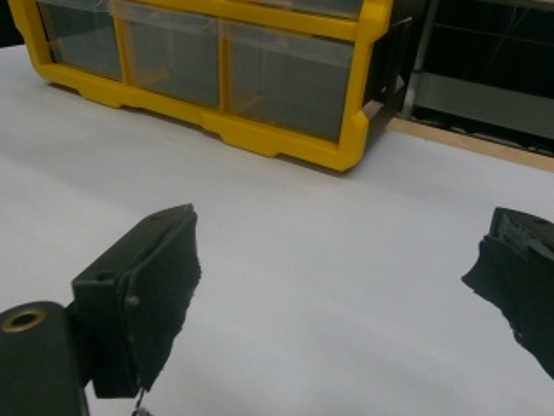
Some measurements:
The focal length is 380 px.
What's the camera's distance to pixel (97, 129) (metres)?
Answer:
0.369 metres
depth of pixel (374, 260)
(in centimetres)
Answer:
23.7 centimetres
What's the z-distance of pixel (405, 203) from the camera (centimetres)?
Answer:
29.2 centimetres
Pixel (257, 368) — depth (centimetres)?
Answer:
17.4 centimetres
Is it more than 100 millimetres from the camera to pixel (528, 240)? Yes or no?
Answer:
No
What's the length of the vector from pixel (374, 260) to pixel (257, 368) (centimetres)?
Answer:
10.3 centimetres
